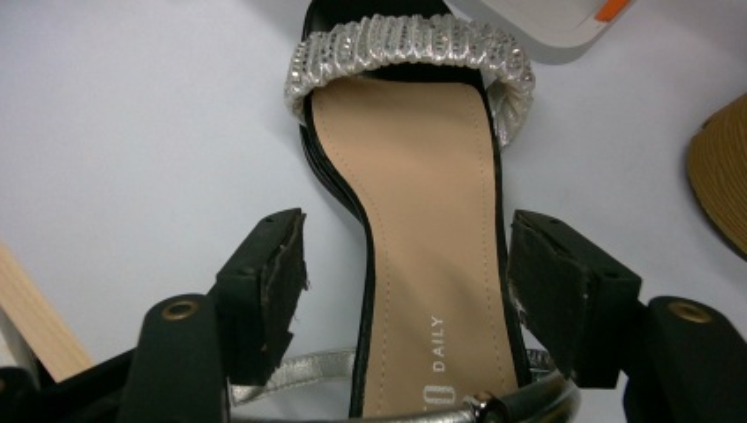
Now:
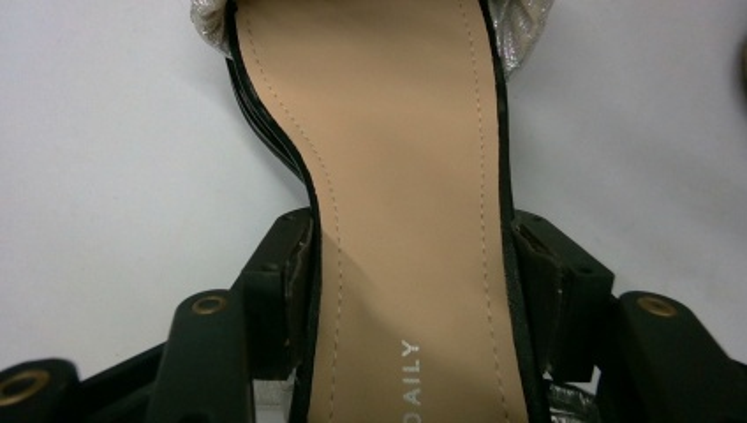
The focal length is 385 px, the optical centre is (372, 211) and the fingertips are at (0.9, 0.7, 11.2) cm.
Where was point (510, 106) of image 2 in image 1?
[503, 171]
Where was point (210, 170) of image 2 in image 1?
[280, 198]
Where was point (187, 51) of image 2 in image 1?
[273, 111]
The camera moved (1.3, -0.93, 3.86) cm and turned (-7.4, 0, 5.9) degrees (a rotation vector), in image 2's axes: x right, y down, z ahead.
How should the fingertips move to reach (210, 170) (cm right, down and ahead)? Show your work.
Match in image 1: (280, 198)
Lens distortion: small
With the camera's turn undone = (280, 198) rotated by (7.4, 0, -5.9) degrees = (276, 158)
Disparity in x = 276 - 210 = 66 px
Pixels from centre = 276 - 372 = -96 px
Depth = (focal length * move right - pixels from centre * move ahead) / disparity = (385 * 1.3 - (-96) * 3.86) / 66 = (500.5 - (-370.56)) / 66 = 871.06 / 66 = 13.2 cm
Right of the camera = (x - centre x) * depth / focal length = (210 - 372) * 13.2 / 385 = -5.6 cm
Down from the camera = (y - centre y) * depth / focal length = (170 - 211) * 13.2 / 385 = -1.4 cm
From the fingertips = (right, down, depth) - fingertips = (-5.6, -1.4, 13.2) - (0.9, 0.7, 11.2) = (-6.5, -2.1, 2.0) cm
Is that point where the fingertips would close? no
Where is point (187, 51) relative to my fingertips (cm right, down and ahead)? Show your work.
Match in image 1: (273, 111)
Lens distortion: small
With the camera's turn undone = (273, 111) rotated by (7.4, 0, -5.9) degrees = (256, 67)
Disparity in x = 256 - 187 = 69 px
Pixels from centre = 256 - 372 = -116 px
Depth = (focal length * move right - pixels from centre * move ahead) / disparity = (385 * 1.3 - (-116) * 3.86) / 69 = (500.5 - (-447.76)) / 69 = 948.26 / 69 = 13.7 cm
Right of the camera = (x - centre x) * depth / focal length = (187 - 372) * 13.7 / 385 = -6.6 cm
Down from the camera = (y - centre y) * depth / focal length = (51 - 211) * 13.7 / 385 = -5.7 cm
From the fingertips = (right, down, depth) - fingertips = (-6.6, -5.7, 13.7) - (0.9, 0.7, 11.2) = (-7.5, -6.4, 2.5) cm
Is that point where the fingertips would close? no
